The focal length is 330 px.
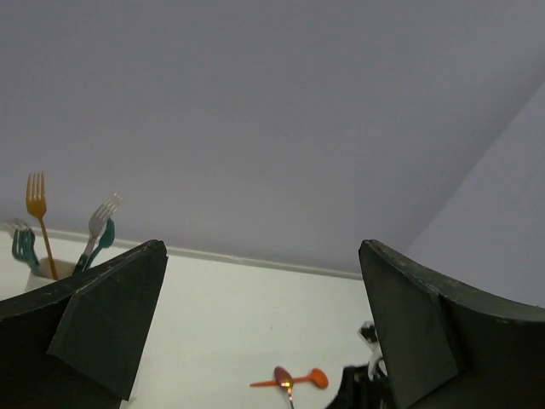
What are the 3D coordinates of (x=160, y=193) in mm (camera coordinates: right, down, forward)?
(-247, -34, 718)

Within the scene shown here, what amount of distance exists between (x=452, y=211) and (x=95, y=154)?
0.930 m

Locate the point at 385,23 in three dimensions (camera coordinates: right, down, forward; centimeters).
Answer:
(20.7, -34.9, 62.0)

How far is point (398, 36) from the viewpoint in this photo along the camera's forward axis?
25.25 inches

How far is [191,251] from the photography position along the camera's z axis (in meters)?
0.828

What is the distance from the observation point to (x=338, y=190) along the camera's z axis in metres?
0.847

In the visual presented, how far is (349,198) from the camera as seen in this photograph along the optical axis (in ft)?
2.872

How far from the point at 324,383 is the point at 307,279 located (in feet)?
1.035

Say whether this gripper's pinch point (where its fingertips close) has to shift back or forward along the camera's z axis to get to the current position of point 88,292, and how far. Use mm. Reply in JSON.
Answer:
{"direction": "back", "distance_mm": 62}

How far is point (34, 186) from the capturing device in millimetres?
442

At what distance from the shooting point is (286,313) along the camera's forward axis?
783 mm

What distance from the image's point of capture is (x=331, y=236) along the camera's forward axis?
0.949m

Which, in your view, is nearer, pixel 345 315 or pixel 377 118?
pixel 377 118

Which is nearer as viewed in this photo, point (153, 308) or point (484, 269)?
point (153, 308)

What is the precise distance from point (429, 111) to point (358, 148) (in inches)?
7.35

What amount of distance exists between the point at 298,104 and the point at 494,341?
661mm

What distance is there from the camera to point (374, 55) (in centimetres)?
65.4

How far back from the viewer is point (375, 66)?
0.669m

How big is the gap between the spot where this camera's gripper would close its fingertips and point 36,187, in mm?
431

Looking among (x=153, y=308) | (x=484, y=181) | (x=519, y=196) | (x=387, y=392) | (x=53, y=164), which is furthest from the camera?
(x=484, y=181)

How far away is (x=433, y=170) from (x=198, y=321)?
70.4cm

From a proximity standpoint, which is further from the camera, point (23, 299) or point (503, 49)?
point (503, 49)

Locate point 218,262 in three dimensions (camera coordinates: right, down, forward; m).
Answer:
(-0.140, 0.132, 0.827)

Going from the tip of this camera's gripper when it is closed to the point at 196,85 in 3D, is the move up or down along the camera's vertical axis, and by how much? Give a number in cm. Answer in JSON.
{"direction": "up", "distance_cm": 24.0}

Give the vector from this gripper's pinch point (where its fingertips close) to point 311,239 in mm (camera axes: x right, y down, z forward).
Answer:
(107, 66, 782)

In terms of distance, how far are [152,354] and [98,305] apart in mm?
547

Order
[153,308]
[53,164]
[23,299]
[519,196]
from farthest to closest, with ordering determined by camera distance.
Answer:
[519,196]
[53,164]
[153,308]
[23,299]
